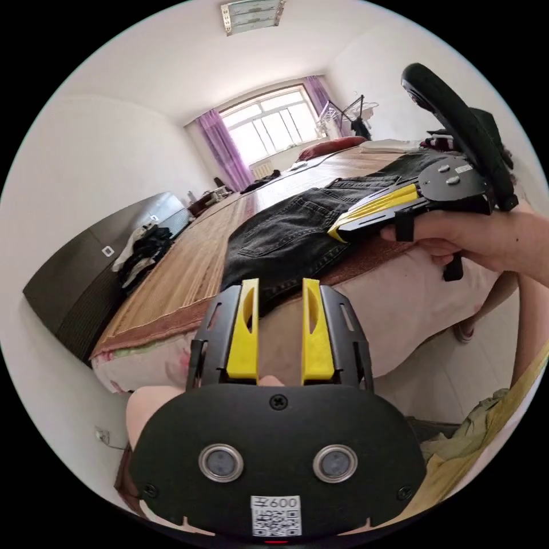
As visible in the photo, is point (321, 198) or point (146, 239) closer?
point (321, 198)

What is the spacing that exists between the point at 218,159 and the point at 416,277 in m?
6.88

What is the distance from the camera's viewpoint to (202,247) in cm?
90.2

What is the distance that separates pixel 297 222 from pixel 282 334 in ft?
1.11

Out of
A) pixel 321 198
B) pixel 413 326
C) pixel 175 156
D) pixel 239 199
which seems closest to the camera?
pixel 413 326

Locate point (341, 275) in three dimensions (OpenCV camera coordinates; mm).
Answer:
(137, -11, 329)

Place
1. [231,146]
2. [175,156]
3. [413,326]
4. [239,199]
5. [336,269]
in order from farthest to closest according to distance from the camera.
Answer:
[231,146] > [175,156] > [239,199] > [336,269] > [413,326]

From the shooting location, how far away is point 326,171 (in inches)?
43.45

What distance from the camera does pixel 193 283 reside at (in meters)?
0.58

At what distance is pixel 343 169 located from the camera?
94.6 cm

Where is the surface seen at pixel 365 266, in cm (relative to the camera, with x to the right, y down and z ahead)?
(18.7, -2.9, 31.6)

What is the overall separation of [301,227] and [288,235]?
0.05 m

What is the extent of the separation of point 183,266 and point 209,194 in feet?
11.78

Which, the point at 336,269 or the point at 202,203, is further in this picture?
the point at 202,203

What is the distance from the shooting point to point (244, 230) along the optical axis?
0.63 metres

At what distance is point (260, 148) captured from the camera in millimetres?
5043

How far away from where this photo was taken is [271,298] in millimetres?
367

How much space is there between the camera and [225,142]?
4.47 m

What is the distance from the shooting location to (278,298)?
1.194 feet

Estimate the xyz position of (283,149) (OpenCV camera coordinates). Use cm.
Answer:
(22.2, -508.2, 508.1)

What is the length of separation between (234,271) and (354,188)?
0.48 meters

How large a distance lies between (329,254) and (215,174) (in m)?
6.76
